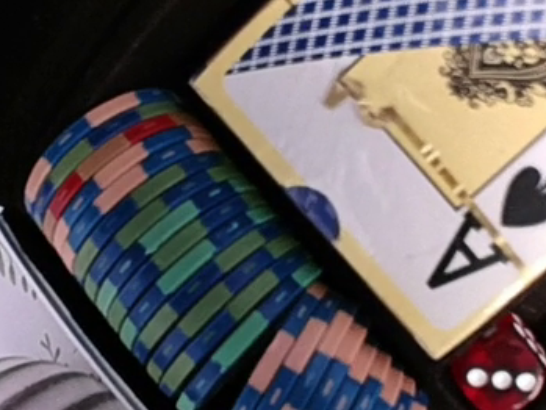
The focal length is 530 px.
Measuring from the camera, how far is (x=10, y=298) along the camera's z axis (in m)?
0.162

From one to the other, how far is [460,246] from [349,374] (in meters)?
0.028

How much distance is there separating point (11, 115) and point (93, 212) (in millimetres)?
27

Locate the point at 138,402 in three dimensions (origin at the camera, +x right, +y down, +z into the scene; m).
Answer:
(-0.029, 0.042, 0.107)

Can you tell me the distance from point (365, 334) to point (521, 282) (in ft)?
0.090

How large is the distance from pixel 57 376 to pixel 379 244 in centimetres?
9.3

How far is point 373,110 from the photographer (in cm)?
8.5

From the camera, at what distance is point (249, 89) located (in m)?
0.092

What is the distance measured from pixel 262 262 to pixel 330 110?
27 millimetres

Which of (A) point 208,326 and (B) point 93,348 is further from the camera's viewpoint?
(B) point 93,348

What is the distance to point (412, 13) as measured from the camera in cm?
8.0

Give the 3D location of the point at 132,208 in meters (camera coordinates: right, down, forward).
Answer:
(-0.024, 0.001, 0.089)

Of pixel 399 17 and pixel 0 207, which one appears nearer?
pixel 399 17

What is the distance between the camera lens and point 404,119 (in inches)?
3.29

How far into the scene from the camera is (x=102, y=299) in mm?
88

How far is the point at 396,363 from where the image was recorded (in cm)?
9.0

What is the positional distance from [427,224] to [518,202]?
0.60 inches

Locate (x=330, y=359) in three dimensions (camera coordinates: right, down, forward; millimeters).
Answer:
(9, 24, 80)

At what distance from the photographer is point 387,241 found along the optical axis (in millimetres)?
87

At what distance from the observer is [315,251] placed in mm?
92
